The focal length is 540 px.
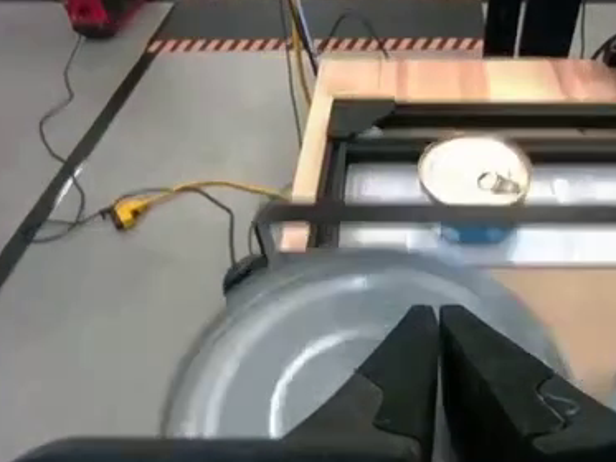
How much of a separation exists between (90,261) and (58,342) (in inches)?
10.49

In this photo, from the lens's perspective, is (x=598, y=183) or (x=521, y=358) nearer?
(x=521, y=358)

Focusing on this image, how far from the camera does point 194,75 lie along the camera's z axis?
228.2 cm

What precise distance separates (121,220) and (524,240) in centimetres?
149.5

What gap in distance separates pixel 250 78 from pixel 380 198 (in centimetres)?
189.5

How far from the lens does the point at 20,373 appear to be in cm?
139.9

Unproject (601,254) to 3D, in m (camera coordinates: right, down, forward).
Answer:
(0.217, 0.018, 0.367)

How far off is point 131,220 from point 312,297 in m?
1.667

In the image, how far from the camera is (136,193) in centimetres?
180.6

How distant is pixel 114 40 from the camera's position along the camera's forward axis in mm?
2562

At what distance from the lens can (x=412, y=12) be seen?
8.123 ft

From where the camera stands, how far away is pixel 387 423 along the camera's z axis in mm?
60

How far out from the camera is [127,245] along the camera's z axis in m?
1.651

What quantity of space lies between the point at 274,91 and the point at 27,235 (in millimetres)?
982

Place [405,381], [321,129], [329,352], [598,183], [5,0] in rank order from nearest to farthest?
1. [405,381]
2. [329,352]
3. [598,183]
4. [321,129]
5. [5,0]

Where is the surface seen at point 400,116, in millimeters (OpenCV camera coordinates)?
(86, -106, 488)

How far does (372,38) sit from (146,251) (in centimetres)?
138.0

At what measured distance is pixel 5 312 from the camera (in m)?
1.540

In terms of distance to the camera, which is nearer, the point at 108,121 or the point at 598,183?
the point at 598,183

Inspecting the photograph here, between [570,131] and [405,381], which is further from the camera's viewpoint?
[570,131]

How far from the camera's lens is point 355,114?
0.492 meters

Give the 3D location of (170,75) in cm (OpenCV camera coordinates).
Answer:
(-55.1, -64.0, 230.0)

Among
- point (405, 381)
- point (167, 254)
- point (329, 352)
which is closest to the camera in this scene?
point (405, 381)
